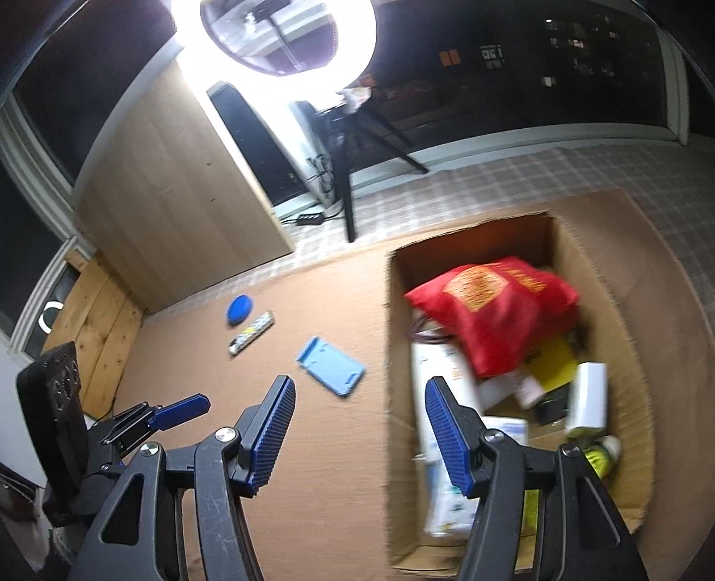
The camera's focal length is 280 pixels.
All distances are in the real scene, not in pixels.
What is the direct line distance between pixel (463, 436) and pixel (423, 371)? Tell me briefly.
approx 13.6 centimeters

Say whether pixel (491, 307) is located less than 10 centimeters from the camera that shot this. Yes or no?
No.

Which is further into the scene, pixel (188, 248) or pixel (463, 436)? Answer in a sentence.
Pixel (188, 248) is the farther one.

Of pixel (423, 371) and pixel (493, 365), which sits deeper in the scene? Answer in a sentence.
Pixel (423, 371) lies farther out.

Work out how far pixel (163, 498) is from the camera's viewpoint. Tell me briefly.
Close to 4.7 centimeters.

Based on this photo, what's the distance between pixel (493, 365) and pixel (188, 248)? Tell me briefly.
roughly 55.6 centimeters

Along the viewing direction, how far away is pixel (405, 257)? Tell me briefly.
Roughly 25.1 centimeters from the viewpoint.

